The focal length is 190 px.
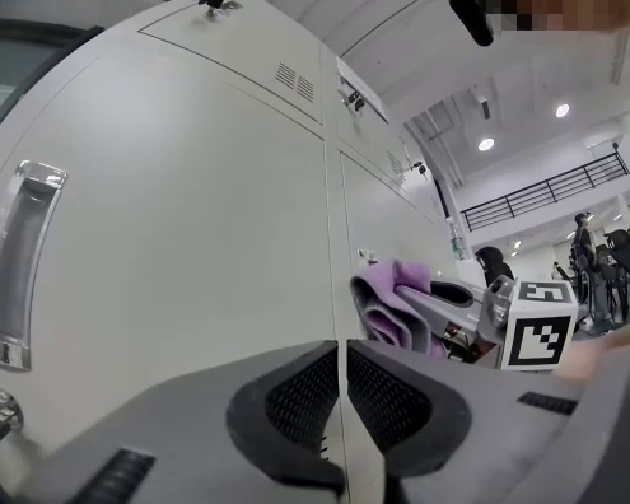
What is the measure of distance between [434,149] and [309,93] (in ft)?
18.281

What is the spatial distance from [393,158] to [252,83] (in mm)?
362

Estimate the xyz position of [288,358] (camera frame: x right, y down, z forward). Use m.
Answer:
(-0.014, 0.051, 0.088)

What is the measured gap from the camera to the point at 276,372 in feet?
0.242

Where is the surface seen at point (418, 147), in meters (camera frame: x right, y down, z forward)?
(0.460, -0.481, 0.723)

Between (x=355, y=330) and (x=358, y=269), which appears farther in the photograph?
(x=358, y=269)

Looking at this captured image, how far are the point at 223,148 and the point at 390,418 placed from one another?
0.675 feet

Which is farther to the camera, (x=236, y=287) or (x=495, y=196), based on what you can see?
(x=495, y=196)

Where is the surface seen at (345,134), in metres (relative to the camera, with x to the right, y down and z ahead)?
(0.047, -0.196, 0.284)

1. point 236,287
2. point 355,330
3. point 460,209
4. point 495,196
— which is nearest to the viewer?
point 236,287

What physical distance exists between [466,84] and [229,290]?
6.475 ft

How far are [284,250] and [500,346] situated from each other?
0.216 metres

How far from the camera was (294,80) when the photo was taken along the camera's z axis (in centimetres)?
23.4

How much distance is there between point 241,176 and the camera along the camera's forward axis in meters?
0.147

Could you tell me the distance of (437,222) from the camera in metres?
0.538

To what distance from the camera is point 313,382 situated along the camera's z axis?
83 mm

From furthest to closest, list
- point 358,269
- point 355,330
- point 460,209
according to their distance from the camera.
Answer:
point 460,209 > point 358,269 > point 355,330

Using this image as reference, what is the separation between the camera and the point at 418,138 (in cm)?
376.2

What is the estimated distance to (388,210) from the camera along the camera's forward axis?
0.305m

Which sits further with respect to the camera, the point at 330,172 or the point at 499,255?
the point at 499,255

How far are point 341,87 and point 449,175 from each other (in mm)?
6397

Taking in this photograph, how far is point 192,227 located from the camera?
116mm

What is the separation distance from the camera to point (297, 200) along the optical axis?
0.179 meters
